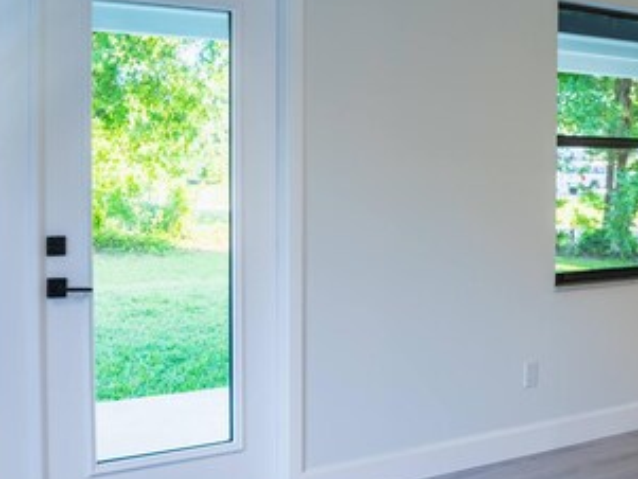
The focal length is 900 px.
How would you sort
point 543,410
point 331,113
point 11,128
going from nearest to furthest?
point 11,128
point 331,113
point 543,410

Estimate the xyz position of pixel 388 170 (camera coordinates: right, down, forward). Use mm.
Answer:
(292, -288, 3720)

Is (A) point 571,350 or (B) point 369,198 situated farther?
(A) point 571,350

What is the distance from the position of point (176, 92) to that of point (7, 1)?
647 millimetres

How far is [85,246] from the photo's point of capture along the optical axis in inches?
124

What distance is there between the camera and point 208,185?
337 centimetres

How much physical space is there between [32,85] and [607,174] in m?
2.91

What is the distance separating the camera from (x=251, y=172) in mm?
3437

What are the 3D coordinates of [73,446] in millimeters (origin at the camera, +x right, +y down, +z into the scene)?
(-851, 715, 3165)

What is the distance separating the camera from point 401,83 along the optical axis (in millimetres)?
3730

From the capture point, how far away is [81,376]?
3.17 meters

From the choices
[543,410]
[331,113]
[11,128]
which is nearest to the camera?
[11,128]

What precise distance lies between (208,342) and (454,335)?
1155 millimetres

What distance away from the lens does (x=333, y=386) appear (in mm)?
3633

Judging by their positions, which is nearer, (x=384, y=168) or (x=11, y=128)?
(x=11, y=128)

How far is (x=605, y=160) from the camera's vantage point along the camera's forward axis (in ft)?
15.0

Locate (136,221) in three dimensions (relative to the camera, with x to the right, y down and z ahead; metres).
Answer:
(-0.65, -0.07, 3.25)

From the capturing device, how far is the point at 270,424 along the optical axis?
3536 mm

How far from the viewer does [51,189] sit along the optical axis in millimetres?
3082

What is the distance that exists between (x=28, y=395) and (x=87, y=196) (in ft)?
2.30

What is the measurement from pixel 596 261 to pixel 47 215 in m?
2.79

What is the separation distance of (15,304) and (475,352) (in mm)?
2002
